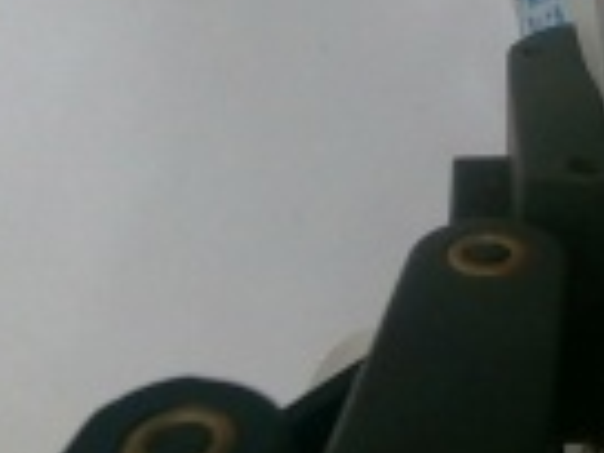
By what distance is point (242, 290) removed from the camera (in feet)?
0.902

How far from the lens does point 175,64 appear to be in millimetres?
277

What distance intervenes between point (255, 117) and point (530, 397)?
21.2 centimetres

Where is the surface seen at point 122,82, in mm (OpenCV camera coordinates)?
(-48, -41, 283)

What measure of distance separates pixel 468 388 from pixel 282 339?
8.19 inches

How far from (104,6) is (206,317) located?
9.1 centimetres

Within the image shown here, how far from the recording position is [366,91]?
0.258 meters

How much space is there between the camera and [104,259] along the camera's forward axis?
0.289m

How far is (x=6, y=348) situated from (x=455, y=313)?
248mm

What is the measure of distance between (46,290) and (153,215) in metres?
0.039

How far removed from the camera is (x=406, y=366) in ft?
0.224

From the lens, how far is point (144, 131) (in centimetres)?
28.2

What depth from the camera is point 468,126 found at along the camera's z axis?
24.8 centimetres

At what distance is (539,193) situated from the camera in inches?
3.35

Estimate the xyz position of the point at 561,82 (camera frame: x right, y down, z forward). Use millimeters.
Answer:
(29, -16, 104)

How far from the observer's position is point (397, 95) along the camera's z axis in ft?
0.835

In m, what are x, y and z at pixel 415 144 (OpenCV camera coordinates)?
(0.030, -0.022, 0.254)
